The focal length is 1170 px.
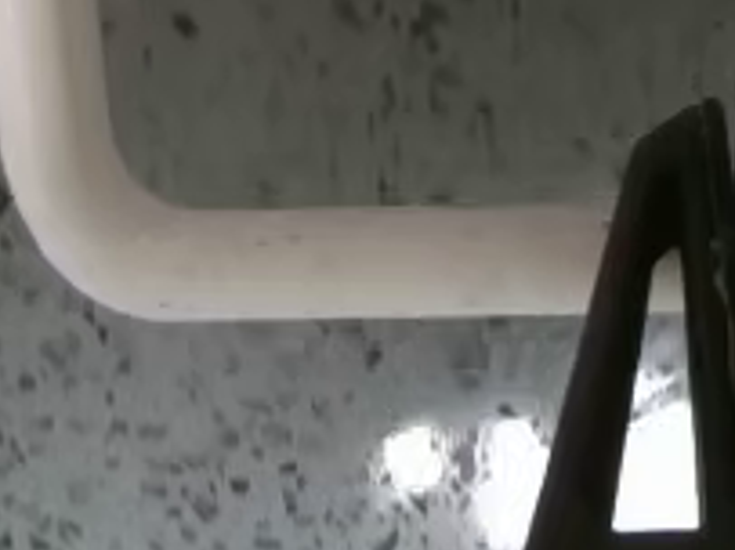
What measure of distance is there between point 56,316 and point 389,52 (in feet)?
0.187

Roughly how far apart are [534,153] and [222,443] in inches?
2.33

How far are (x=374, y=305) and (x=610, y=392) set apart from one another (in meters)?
0.042

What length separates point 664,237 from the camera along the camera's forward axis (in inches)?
4.06

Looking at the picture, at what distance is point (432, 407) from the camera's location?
165 mm

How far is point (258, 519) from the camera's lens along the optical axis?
17.4 centimetres

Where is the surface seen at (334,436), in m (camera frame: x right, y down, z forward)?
(-0.004, 0.022, 0.169)

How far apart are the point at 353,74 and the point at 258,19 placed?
0.044 feet

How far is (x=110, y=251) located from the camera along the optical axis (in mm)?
130

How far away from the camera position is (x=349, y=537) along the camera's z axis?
0.173 meters

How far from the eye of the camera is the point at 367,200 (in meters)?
0.158

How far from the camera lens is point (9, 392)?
0.173 m

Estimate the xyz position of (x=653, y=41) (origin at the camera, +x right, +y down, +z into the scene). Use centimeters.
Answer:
(3.7, -3.0, 14.7)

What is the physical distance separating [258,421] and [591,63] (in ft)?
0.220

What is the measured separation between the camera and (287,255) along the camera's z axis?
0.419 ft

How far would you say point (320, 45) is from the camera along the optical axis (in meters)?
0.153

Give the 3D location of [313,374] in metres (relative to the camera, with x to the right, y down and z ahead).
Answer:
(-0.006, 0.013, 0.166)

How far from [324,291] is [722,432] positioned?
0.181ft
